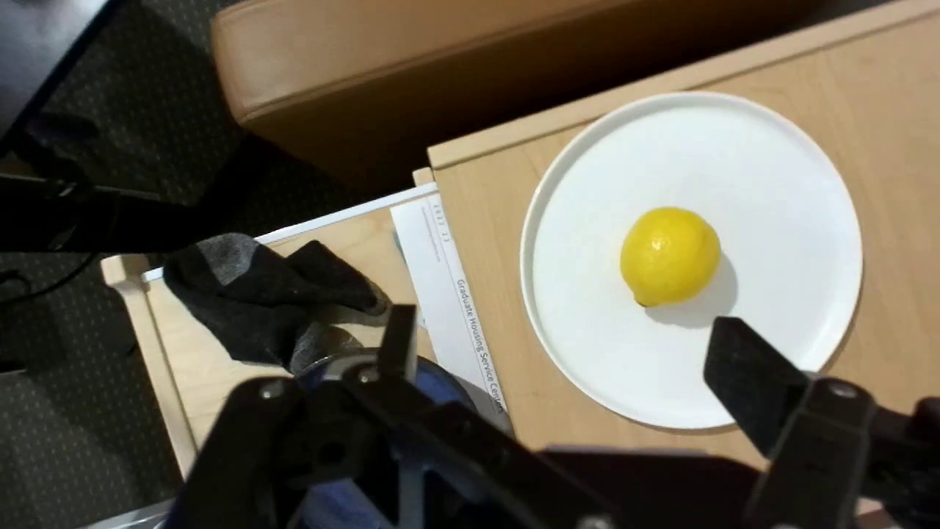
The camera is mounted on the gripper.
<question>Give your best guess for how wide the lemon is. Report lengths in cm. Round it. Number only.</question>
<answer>7</answer>
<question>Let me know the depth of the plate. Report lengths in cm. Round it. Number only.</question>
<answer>43</answer>
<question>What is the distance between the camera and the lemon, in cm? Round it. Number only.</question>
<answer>37</answer>
